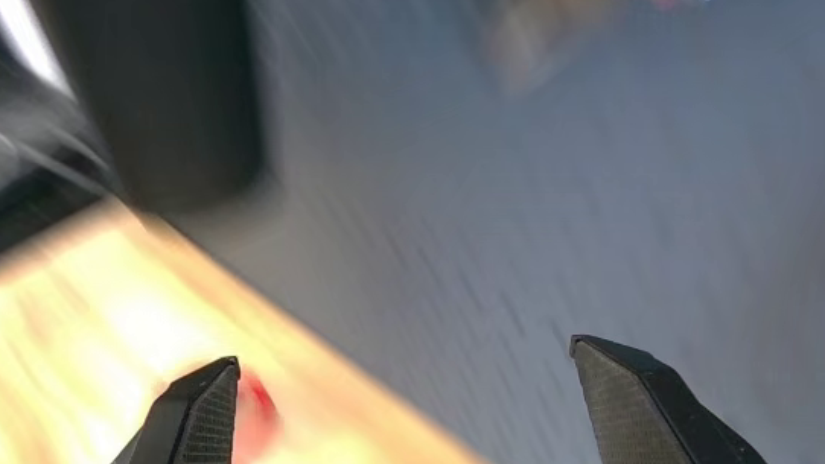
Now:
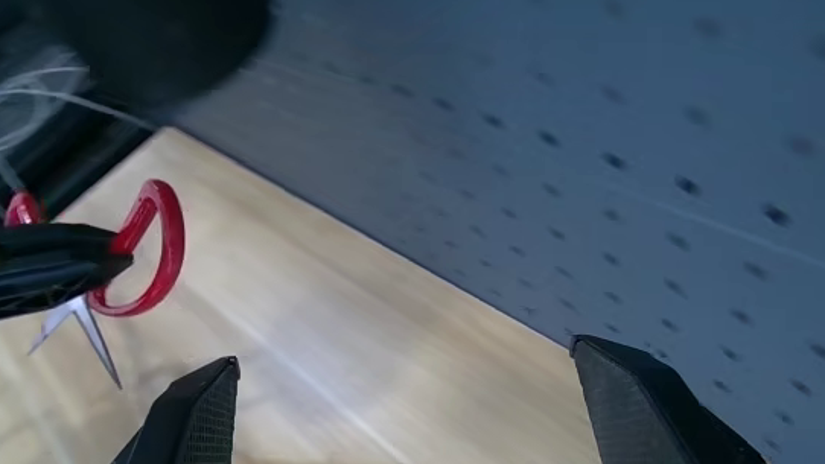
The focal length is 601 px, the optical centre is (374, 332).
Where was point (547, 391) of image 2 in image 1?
out of view
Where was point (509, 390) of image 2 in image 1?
[388, 462]
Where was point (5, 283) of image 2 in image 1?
moved
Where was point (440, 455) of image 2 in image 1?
out of view
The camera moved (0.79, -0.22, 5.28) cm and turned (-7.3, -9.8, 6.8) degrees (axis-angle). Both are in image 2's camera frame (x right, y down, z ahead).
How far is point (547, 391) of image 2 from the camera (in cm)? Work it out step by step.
Same point in image 1: out of view, so can't triangulate
Estimated depth ≈ 29.0 cm
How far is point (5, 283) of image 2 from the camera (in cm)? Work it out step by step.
Same point in image 1: it moved, so can't triangulate
Estimated depth ≈ 25.9 cm
